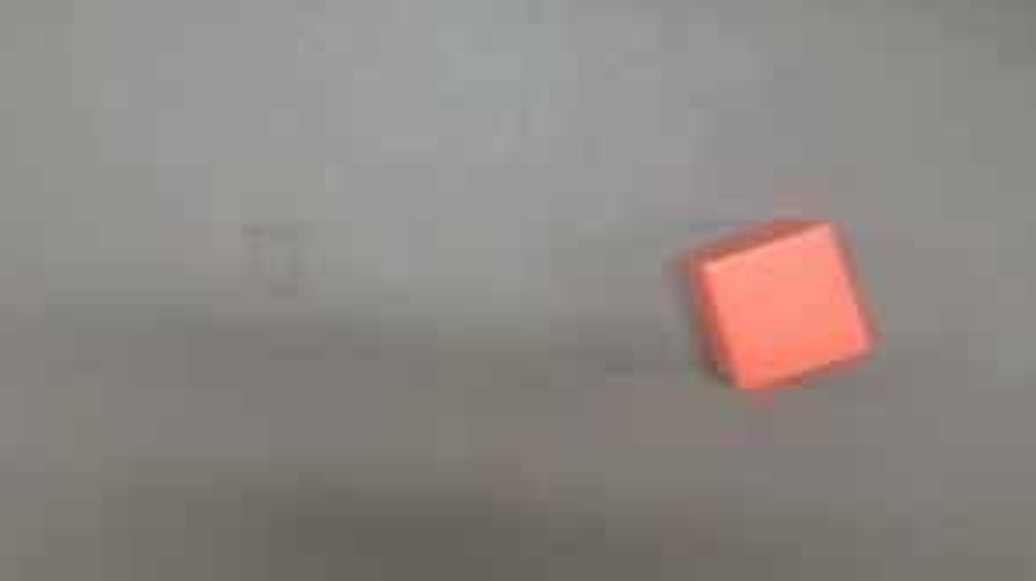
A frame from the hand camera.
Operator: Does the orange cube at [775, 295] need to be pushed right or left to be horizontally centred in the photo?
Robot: left
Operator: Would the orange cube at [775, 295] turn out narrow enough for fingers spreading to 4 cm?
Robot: no
